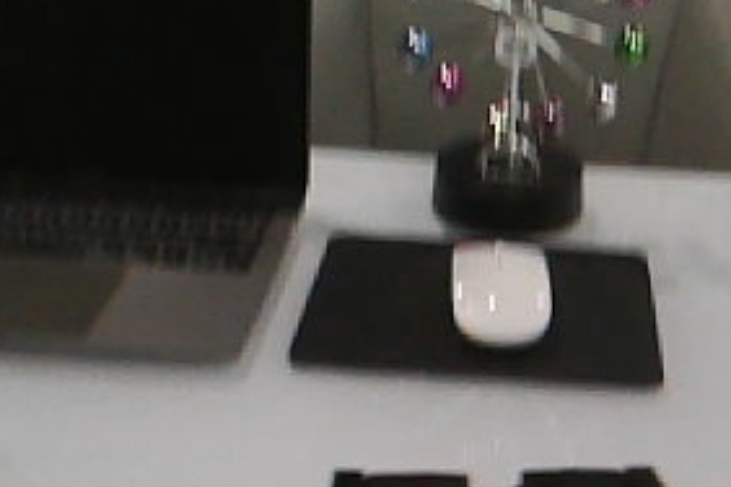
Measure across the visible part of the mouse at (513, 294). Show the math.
Real span ≈ 5.7 cm
Opposite edges: (452, 294), (550, 294)
Span in pixels = 550 - 452 = 98 px
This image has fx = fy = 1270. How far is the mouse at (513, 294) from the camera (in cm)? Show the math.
Depth = focal length · real span / span in pixels = 1270 · 5.7 / 98 = 73.9 cm
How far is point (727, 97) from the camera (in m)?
1.022
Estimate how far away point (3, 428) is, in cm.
63.3
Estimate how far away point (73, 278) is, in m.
0.753
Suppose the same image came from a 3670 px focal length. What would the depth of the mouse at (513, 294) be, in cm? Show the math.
Depth = focal length · real span / span in pixels = 3670 · 5.7 / 98 = 213.5 cm
